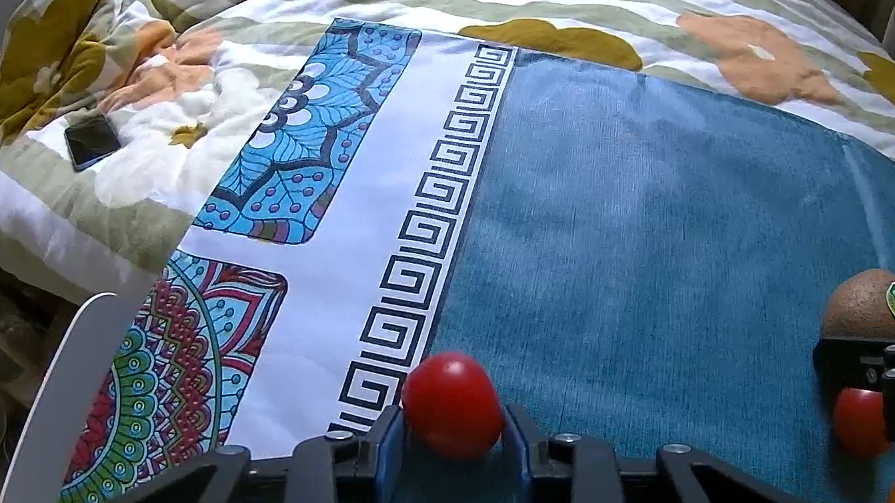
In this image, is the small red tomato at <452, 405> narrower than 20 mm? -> no
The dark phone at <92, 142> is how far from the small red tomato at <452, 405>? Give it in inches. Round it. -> 28 in
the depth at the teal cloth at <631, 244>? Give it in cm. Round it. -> 21 cm
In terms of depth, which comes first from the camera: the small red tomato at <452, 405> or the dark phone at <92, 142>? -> the small red tomato
